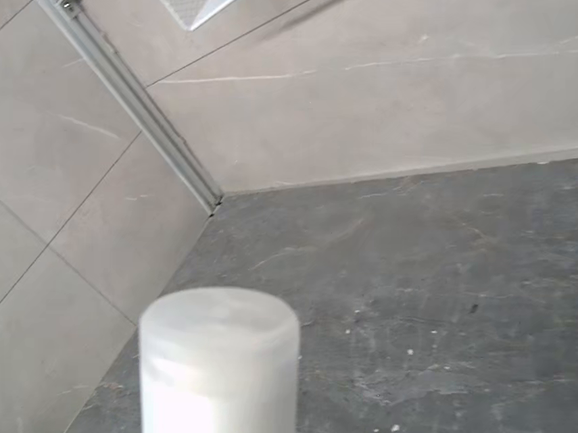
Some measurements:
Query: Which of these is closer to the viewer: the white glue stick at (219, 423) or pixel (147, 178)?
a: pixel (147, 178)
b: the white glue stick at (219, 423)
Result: b
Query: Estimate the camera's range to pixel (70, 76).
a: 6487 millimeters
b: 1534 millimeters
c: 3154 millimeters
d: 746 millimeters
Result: d
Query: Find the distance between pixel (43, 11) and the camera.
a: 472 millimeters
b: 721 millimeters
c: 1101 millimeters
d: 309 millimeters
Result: b
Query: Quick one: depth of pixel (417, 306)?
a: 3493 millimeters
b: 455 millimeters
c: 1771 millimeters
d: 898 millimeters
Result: b
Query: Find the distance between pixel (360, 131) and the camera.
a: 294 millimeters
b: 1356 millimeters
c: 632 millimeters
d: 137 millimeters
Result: c
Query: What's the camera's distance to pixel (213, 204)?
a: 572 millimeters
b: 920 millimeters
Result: b
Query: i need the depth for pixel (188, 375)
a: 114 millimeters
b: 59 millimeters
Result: b
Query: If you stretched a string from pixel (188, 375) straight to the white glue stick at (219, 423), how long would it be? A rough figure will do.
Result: 8 millimeters
